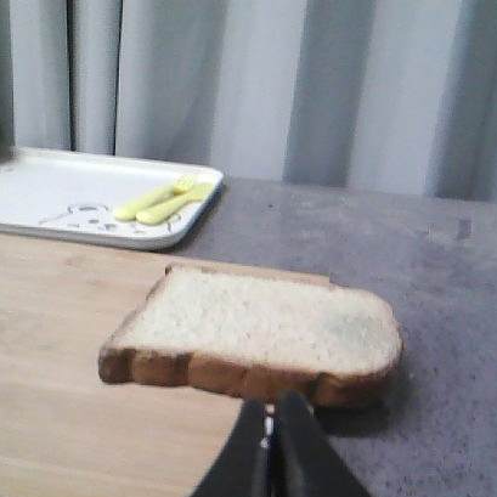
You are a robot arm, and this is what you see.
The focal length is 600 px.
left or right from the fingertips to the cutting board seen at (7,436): Left.
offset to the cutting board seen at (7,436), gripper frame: 106 mm to the left, 71 mm down, 101 mm forward.
